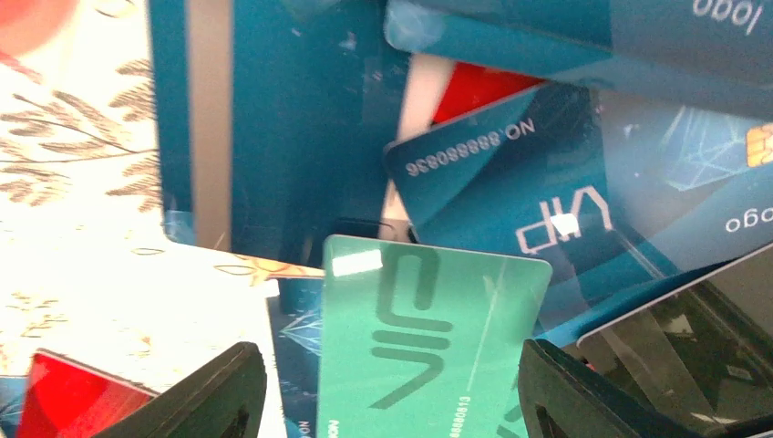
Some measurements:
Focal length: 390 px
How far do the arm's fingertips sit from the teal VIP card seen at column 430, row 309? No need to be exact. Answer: 17 mm
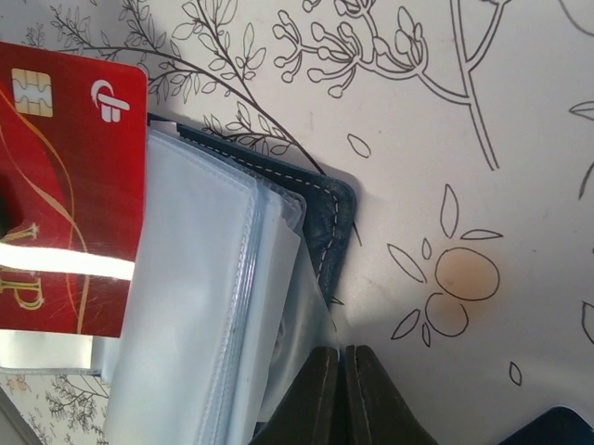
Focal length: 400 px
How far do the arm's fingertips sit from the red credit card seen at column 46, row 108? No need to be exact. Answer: 102 mm
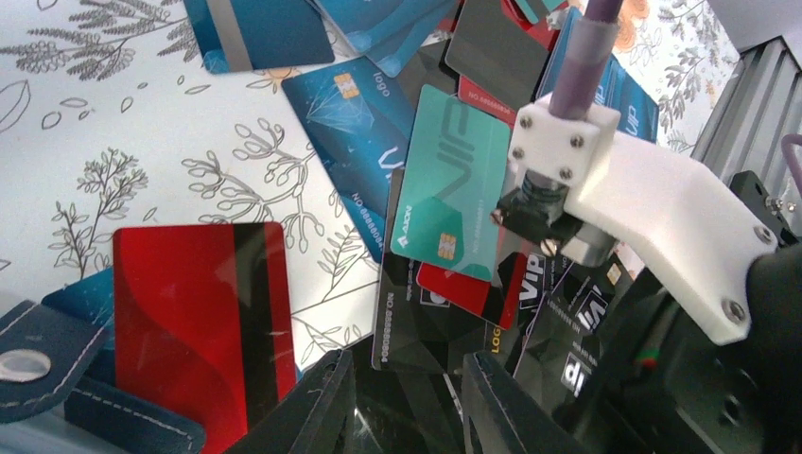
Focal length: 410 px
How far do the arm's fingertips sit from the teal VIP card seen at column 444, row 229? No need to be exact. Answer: 99 mm
